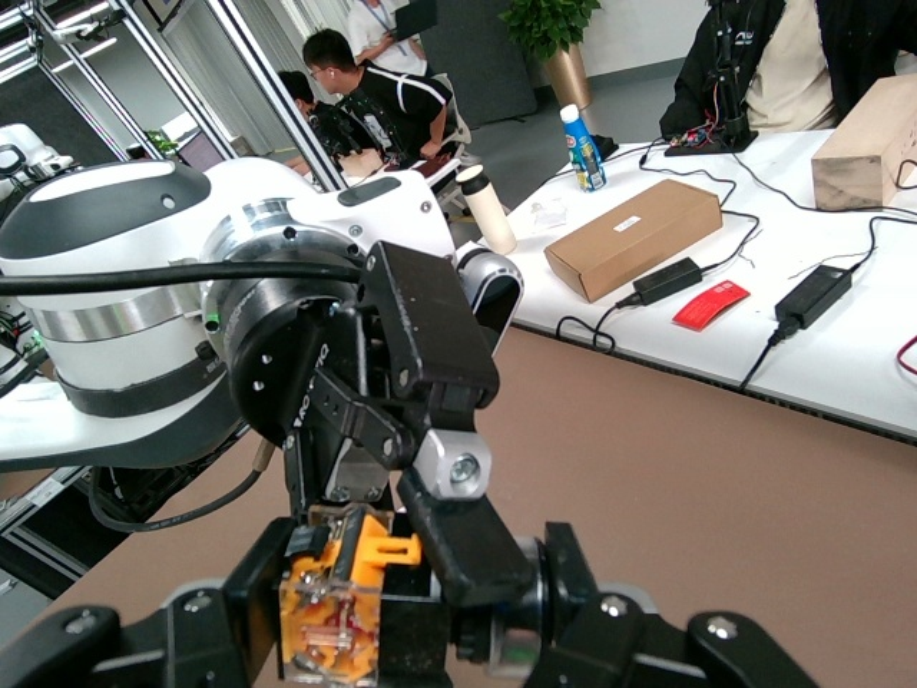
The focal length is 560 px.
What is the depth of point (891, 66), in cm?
125.7
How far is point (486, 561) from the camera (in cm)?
12.6
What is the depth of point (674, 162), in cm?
133.5
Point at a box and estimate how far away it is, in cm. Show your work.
Pixel: (641, 232)
Edges: (561, 279), (710, 193)
Apparent span = sqrt((710 - 561)^2 + (279 - 193)^2) = 172 px
Actual span: about 31.6 cm
Distance from the camera = focal length * actual span / apparent span = 560 * 31.6 / 172 = 102.9 cm
